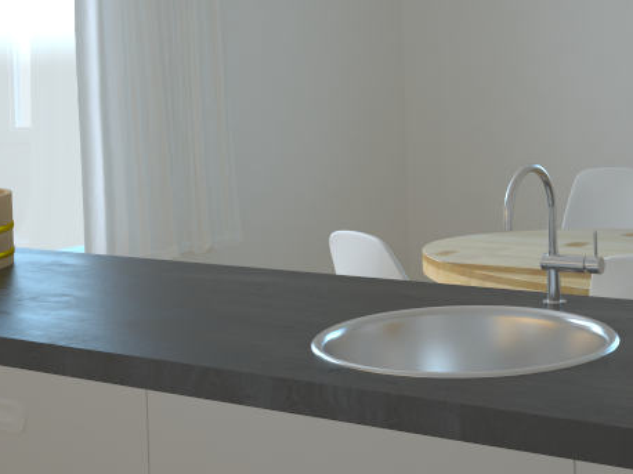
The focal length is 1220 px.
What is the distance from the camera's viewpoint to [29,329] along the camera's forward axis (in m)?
1.82

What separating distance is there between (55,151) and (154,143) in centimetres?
35

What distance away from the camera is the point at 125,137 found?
175 inches

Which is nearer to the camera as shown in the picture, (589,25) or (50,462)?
(50,462)

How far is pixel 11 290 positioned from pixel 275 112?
3203mm

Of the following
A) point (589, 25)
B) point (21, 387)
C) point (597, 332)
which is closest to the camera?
point (597, 332)

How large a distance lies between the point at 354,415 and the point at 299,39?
13.4 feet

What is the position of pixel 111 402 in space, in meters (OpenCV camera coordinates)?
(-0.26, 0.21, 1.66)

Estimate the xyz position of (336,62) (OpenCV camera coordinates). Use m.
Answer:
(0.09, -0.80, 5.59)

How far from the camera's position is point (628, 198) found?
456 centimetres

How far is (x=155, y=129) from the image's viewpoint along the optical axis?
456 centimetres

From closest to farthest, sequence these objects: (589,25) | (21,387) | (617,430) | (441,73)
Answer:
(617,430) → (21,387) → (589,25) → (441,73)

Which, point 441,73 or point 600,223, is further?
point 441,73

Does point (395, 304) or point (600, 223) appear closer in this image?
point (395, 304)

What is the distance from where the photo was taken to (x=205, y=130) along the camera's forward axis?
483 cm

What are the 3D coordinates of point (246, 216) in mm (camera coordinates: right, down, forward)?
(-288, -90, 5167)

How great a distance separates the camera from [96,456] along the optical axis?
1.69m

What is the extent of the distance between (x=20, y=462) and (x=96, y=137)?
2714mm

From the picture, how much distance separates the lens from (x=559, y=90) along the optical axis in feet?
18.2

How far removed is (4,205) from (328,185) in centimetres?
326

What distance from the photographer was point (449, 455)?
1348 millimetres

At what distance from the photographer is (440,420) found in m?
1.35
